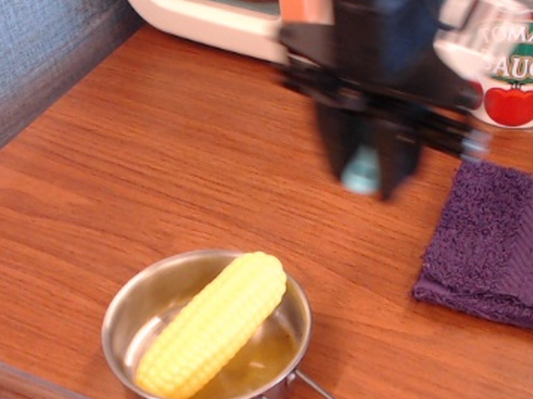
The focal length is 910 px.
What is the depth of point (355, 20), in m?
0.35
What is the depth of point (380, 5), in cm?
33.8
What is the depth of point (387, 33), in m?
0.35
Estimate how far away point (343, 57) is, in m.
0.37
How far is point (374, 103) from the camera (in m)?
0.39
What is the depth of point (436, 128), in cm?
37.5
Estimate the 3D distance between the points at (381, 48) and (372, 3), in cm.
2.3
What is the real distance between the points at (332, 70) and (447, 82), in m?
0.05
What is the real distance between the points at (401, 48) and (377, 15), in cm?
2.4
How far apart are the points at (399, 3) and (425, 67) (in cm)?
3.4
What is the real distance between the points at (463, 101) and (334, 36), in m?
0.06
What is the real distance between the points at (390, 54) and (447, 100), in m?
0.03
